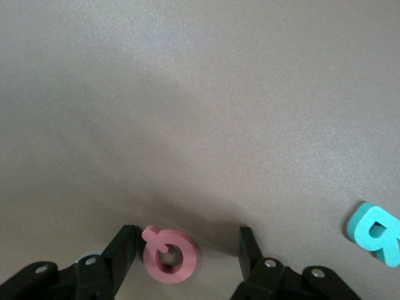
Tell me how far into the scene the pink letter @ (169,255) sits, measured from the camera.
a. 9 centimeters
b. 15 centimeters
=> b
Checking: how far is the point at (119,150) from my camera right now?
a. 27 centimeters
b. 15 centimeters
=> b
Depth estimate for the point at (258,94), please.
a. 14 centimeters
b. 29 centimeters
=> a
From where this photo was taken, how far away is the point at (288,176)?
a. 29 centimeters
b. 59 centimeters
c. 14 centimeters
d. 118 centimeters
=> c
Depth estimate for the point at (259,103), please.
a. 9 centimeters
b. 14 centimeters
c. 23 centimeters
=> b
